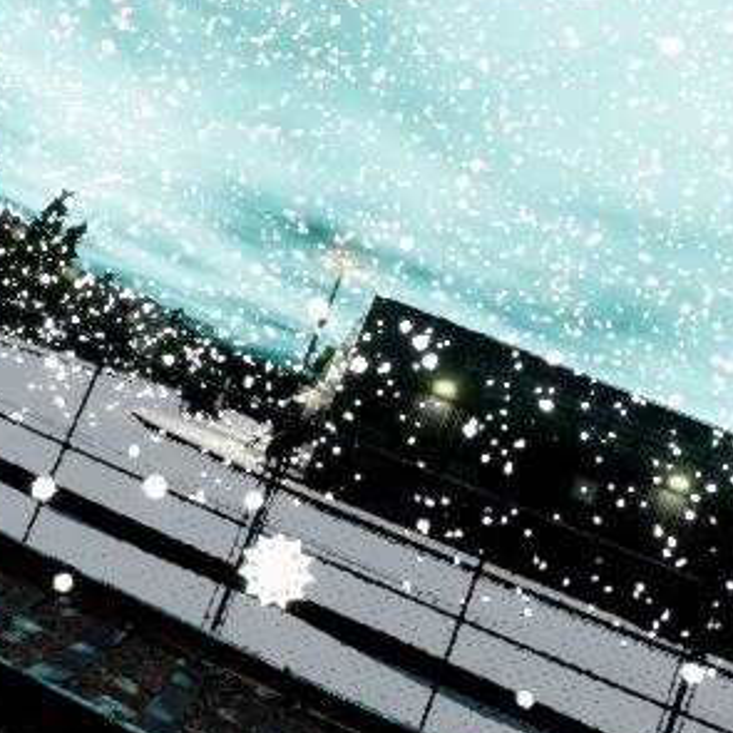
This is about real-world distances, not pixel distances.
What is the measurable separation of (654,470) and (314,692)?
28.5 m

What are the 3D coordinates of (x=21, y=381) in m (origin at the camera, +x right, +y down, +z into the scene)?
(-12.65, 0.57, 27.82)

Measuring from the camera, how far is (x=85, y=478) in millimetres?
11547

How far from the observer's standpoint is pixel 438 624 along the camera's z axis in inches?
475

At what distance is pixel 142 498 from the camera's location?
39.3 feet

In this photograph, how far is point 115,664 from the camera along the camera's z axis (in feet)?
17.1

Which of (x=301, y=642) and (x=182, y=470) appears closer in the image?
(x=301, y=642)

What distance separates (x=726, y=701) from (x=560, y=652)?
8.59m

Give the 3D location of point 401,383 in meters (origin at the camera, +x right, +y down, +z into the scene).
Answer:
(1.19, 0.66, 31.13)

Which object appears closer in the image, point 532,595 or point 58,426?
point 58,426

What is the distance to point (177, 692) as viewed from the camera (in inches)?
205

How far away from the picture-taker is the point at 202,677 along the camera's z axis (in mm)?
5539

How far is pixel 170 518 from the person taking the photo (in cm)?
1130

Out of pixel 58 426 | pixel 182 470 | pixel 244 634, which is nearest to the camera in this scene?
pixel 244 634

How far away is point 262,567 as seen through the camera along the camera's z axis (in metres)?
2.12

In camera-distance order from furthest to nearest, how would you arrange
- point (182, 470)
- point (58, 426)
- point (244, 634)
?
point (182, 470), point (58, 426), point (244, 634)

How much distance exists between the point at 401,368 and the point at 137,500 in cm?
2025

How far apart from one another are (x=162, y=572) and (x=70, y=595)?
2.87 meters

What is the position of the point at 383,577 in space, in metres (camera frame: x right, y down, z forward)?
(0.23, 3.78, 14.58)

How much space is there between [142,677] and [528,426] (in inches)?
1078

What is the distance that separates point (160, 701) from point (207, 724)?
32 cm

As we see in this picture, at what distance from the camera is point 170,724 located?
468 centimetres
